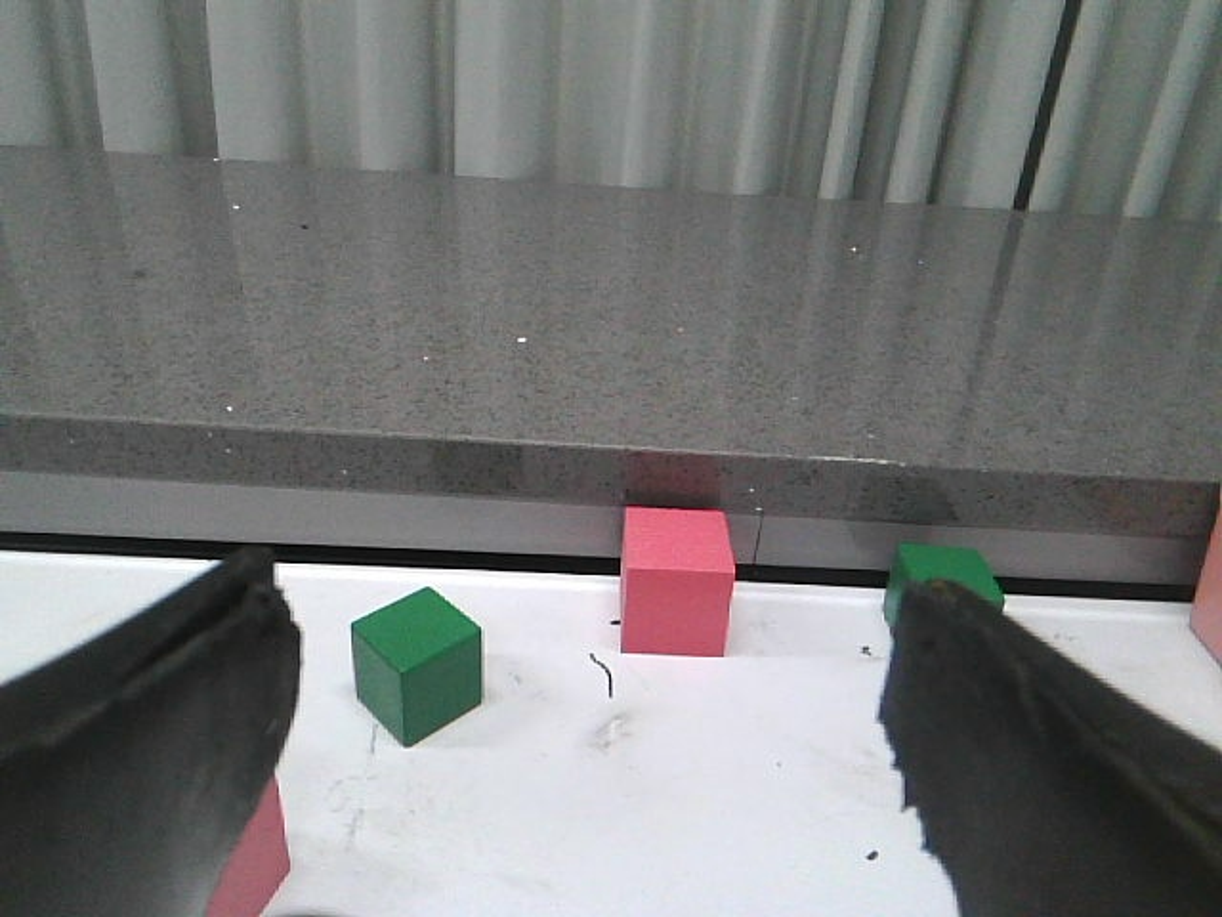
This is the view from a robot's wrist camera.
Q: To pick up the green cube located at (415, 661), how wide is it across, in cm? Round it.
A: Close to 7 cm.
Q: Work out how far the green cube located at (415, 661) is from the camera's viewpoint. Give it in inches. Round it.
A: Roughly 18 in from the viewpoint.
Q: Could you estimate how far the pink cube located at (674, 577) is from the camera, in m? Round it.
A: Approximately 0.51 m.
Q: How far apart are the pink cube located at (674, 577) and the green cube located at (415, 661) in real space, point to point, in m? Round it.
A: Close to 0.14 m.
